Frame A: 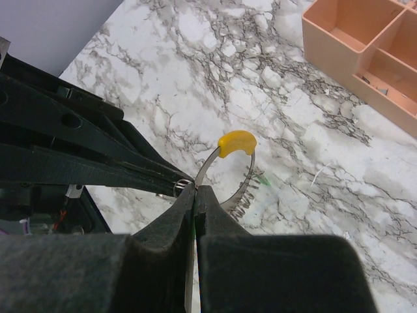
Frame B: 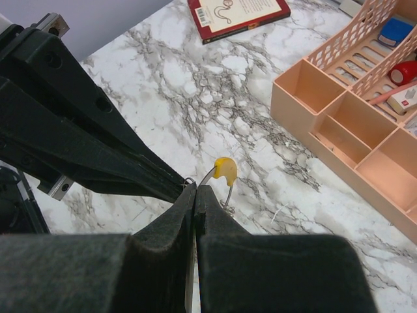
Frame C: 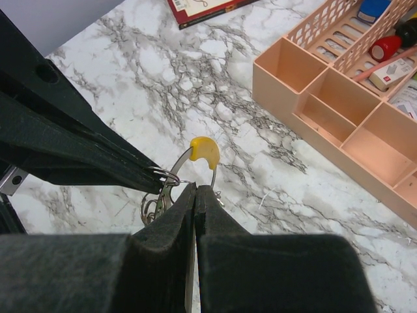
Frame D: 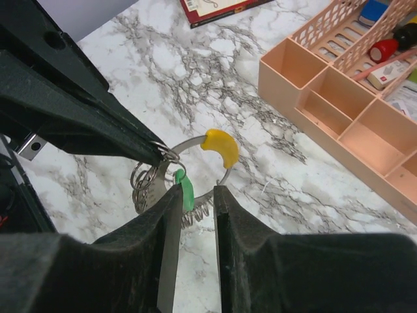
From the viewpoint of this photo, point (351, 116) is 400 mm away.
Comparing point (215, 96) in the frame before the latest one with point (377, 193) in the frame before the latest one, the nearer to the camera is point (377, 193) in the frame before the latest one.
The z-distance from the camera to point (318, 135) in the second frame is 409 mm.
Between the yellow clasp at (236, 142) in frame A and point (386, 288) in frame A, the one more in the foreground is the yellow clasp at (236, 142) in frame A.
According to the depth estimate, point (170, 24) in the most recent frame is 572 mm from the camera.
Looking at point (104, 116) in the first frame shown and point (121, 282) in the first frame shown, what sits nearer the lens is point (121, 282) in the first frame shown.
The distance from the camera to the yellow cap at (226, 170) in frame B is 219 mm.
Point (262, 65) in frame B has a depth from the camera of 501 mm.
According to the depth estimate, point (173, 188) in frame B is 166 mm from the camera.
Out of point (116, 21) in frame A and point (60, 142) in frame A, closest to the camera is point (60, 142) in frame A.
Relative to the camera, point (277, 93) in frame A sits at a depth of 379 mm.
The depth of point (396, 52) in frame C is 417 mm.
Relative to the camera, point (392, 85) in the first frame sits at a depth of 311 mm.
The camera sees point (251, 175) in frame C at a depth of 388 mm.
